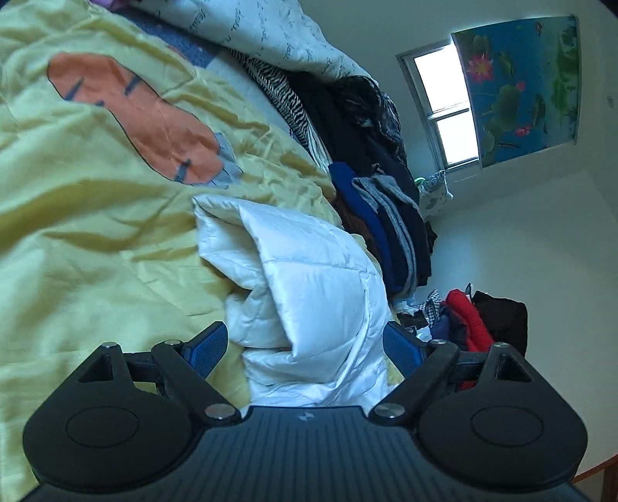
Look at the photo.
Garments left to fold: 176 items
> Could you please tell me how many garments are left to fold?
There are 176 garments left to fold.
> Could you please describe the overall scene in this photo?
The view looks across a bed-like surface covered with a printed yellow sheet, with a bunched white cloth lying in front of a black gripper. Piles of dark, striped and colourful clothes and fabrics lie further back. Pale walls and a bright window are visible in the background.
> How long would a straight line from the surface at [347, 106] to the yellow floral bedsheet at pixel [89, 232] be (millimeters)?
652 millimetres
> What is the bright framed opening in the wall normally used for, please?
Letting in light and air.
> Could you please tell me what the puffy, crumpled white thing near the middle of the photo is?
It is a bunched-up piece of white fabric.
